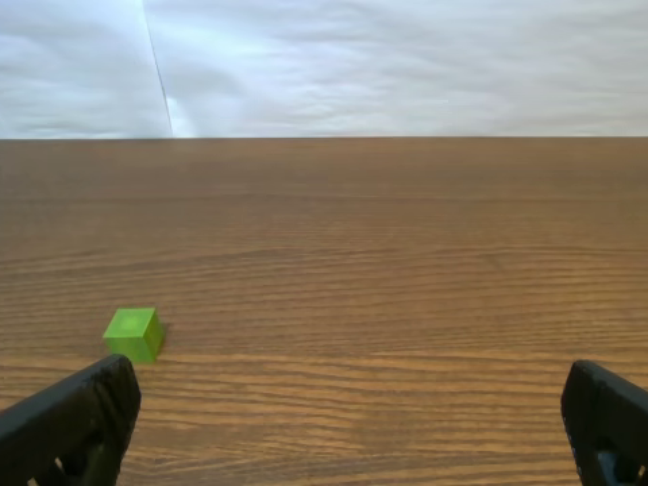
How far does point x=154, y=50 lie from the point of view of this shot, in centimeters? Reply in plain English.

The camera sees point x=154, y=50 at a depth of 56.6 cm.

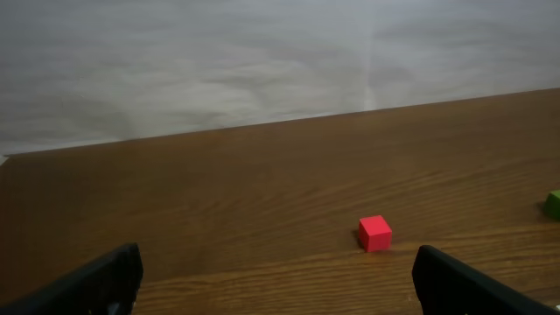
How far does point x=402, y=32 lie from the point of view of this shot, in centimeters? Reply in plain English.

The camera sees point x=402, y=32 at a depth of 58.0 cm.

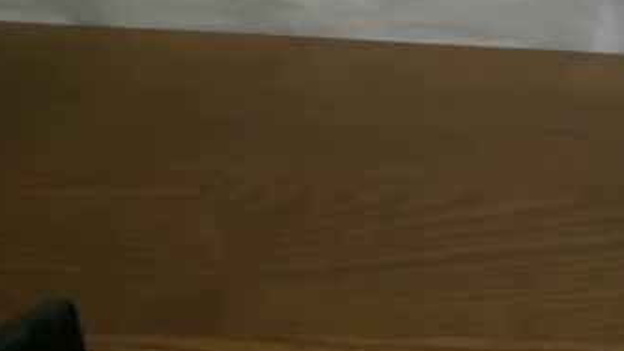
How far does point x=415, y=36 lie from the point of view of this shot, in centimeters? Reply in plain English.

The camera sees point x=415, y=36 at a depth of 62.9 cm.

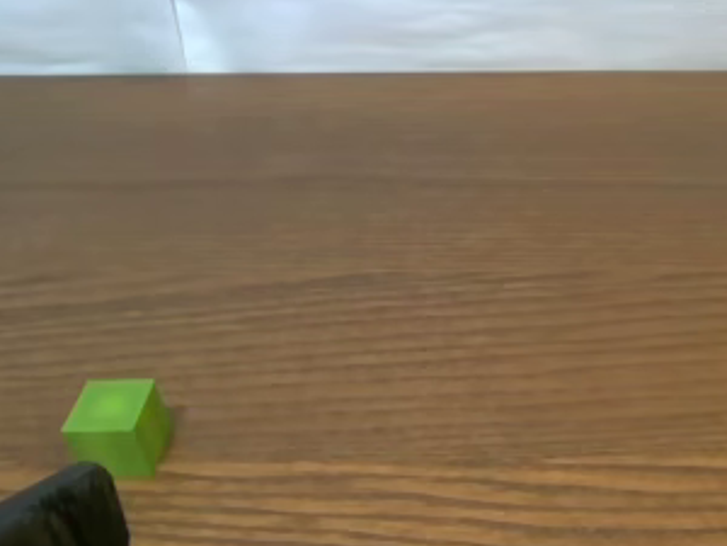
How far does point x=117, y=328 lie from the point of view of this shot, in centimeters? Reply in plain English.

The camera sees point x=117, y=328 at a depth of 39.8 cm.

